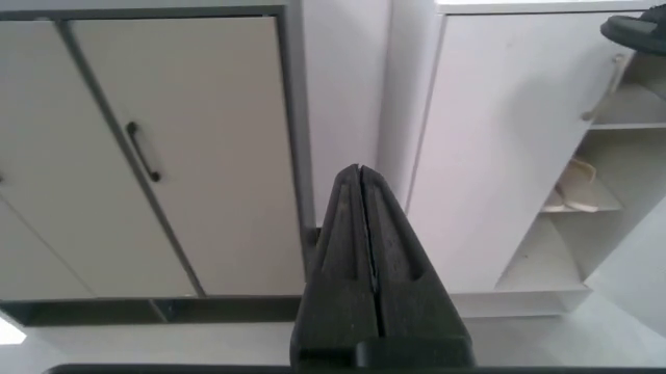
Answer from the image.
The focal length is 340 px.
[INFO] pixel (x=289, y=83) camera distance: 0.47 m
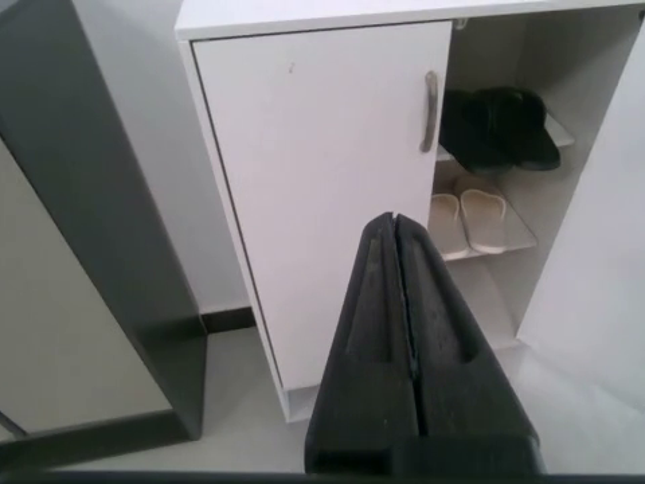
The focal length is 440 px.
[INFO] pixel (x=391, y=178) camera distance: 0.58 m
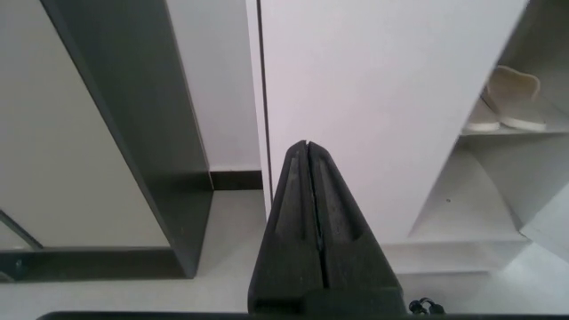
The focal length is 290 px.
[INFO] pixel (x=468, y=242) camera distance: 0.62 m
